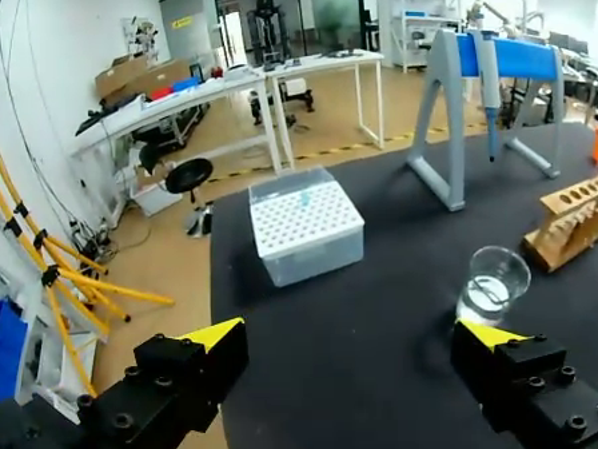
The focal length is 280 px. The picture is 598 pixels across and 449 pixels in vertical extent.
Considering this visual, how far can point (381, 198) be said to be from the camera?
0.458 m

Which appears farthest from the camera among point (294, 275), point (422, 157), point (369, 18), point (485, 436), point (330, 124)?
point (369, 18)

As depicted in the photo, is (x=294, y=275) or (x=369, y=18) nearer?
(x=294, y=275)

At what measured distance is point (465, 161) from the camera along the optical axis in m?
0.498

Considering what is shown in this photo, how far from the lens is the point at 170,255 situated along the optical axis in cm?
163.0

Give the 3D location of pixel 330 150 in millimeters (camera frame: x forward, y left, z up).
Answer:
(2208, -242, 592)

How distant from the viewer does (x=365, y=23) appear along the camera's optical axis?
15.235ft

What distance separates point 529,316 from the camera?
9.61 inches

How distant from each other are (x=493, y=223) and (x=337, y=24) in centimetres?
591.2

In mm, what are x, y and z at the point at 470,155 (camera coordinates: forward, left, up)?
(509, -358, 148)

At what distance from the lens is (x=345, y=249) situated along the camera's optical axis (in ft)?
1.144

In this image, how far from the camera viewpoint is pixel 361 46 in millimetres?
4980

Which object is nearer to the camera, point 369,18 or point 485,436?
point 485,436

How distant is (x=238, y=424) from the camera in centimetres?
23.9

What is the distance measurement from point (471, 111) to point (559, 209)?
2901 mm

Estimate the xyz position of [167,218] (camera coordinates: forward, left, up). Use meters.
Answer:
(1.945, 0.981, 0.040)

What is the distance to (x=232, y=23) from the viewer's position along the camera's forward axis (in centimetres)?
446.0

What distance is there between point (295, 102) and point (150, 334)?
9.952ft

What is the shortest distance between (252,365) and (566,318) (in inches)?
15.30

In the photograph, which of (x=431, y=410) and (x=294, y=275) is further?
(x=294, y=275)

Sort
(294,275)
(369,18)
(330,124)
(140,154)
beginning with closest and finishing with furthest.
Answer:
1. (294,275)
2. (140,154)
3. (330,124)
4. (369,18)

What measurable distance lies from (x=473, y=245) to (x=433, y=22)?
4.921 meters

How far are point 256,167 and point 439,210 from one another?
193.9cm
